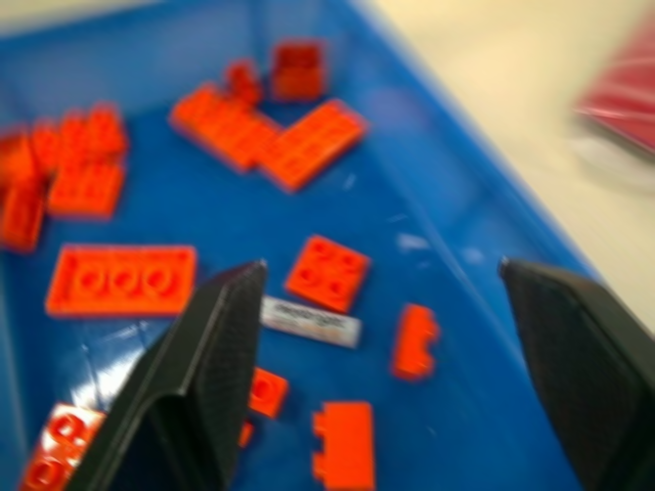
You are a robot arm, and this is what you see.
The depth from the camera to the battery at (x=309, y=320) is 7 in.
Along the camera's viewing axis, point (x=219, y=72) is 10 in out.
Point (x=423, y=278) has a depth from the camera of 8 in.
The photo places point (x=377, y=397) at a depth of 7 in.
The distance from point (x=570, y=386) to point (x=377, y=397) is 4 in.
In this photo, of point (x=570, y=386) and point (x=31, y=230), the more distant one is point (x=31, y=230).
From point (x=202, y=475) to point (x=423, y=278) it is 6 in.
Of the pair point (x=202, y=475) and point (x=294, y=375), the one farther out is point (x=294, y=375).
